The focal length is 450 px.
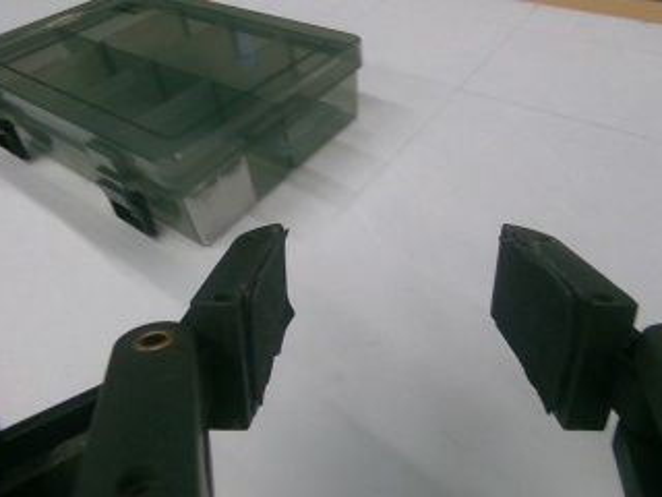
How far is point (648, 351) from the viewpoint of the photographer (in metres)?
0.066

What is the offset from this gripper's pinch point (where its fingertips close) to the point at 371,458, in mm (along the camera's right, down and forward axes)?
(-2, 60, 31)

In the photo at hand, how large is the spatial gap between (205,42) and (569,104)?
0.222 meters

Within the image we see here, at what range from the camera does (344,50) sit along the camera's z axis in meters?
0.231

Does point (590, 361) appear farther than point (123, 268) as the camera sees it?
No

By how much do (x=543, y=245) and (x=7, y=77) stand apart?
10.55 inches

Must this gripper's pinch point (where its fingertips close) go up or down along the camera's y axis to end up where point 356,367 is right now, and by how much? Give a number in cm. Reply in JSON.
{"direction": "down", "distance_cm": 3.7}

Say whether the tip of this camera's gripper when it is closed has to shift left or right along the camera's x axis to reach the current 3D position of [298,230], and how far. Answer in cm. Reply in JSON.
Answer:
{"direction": "left", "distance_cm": 3.0}

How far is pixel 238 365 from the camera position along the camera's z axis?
75mm

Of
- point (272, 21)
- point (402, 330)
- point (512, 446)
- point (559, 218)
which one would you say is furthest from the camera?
point (272, 21)

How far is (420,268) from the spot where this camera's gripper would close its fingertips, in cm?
8.2

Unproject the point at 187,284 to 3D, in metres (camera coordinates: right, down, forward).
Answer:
(-0.062, 0.016, 0.197)

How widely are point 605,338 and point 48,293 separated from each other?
0.700ft

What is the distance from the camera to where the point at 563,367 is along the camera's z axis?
0.249ft

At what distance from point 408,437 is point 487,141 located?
0.166m

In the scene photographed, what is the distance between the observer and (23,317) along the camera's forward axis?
195 mm

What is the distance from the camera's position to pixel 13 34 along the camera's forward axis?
0.270 meters

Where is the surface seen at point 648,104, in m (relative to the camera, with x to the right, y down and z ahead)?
(0.187, -0.085, 0.253)

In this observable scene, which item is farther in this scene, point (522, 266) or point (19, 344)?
point (19, 344)

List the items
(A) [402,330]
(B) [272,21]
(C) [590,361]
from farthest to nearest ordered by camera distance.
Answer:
(B) [272,21], (A) [402,330], (C) [590,361]

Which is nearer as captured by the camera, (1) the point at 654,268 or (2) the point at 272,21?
(1) the point at 654,268

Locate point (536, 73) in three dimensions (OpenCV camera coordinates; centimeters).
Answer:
(13.5, -11.4, 28.6)

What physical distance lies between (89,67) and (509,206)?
252 mm

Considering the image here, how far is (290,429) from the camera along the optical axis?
15.1cm

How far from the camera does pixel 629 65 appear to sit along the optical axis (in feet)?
0.931

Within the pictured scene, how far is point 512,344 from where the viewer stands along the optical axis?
0.096m

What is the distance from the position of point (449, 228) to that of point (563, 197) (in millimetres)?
60
